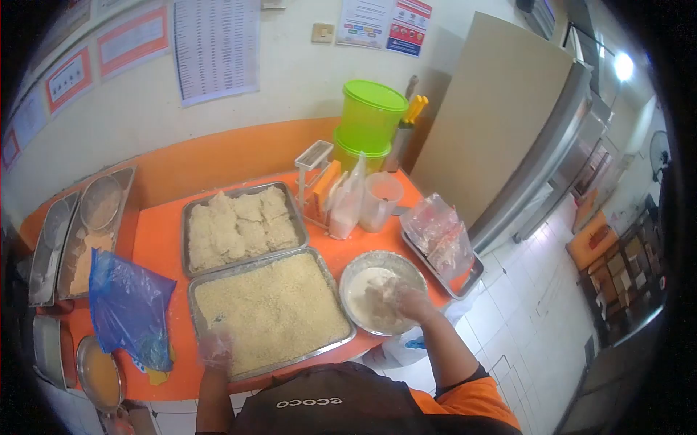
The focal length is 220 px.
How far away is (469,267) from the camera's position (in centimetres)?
62.6

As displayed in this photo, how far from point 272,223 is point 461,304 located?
777 millimetres

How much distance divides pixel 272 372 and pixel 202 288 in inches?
11.41

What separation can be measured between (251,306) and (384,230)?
466 millimetres

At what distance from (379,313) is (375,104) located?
21.86 inches

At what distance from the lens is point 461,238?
594mm

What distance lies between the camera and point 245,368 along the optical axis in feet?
1.286

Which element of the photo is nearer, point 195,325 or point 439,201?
point 195,325

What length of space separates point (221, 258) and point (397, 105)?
672 mm

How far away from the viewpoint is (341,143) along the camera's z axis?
0.696 metres

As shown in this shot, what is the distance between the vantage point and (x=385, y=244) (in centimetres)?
68.4

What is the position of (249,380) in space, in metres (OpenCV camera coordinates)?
(-0.183, 0.354, 0.359)

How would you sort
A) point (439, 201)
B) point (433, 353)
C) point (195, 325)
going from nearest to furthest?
point (433, 353)
point (195, 325)
point (439, 201)

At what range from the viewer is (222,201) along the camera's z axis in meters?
0.660

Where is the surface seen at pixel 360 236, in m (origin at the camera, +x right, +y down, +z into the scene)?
(0.084, 0.065, 0.705)

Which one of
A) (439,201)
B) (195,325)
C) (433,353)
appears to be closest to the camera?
(433,353)

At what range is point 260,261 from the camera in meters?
0.563

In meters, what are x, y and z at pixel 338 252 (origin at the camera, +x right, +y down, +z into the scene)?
(0.013, 0.108, 0.669)

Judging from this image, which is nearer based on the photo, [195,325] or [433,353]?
[433,353]

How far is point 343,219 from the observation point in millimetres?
650

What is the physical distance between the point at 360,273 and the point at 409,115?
1.959 ft

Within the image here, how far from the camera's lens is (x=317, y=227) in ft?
2.327
